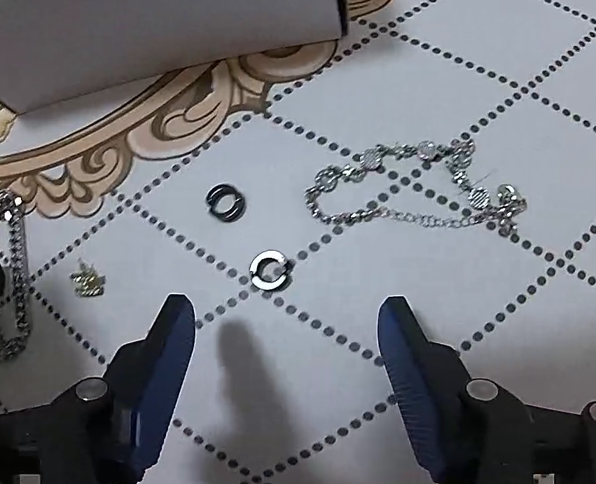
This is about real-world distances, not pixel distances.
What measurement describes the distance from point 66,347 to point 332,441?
108 mm

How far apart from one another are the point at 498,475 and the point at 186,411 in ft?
0.36

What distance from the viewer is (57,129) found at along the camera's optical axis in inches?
7.01

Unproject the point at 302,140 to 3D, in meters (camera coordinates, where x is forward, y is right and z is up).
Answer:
(0.154, 0.002, 0.037)

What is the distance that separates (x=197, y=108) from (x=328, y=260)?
0.08 metres

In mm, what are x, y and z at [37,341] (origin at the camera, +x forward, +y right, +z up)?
(155, -109, -45)

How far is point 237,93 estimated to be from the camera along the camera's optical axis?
0.537 feet

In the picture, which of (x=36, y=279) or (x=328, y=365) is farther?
(x=36, y=279)

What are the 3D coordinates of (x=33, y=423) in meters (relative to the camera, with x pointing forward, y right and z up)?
(0.071, -0.053, -0.039)

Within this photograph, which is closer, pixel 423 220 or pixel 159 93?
pixel 423 220

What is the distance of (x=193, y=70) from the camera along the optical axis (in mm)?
170

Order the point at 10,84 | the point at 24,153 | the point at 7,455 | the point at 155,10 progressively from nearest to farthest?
the point at 7,455, the point at 155,10, the point at 10,84, the point at 24,153

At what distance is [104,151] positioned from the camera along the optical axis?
0.556ft

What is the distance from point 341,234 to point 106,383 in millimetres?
90

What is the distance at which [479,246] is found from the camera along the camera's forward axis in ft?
0.44

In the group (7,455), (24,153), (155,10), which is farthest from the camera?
(24,153)

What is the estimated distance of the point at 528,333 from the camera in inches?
4.94

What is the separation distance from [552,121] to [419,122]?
53 millimetres

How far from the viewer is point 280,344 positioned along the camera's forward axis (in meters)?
0.14

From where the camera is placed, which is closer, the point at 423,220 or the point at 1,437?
the point at 1,437

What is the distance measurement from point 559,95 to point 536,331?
9.0 centimetres

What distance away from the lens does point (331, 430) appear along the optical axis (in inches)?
5.14

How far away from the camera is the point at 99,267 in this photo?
0.517 ft
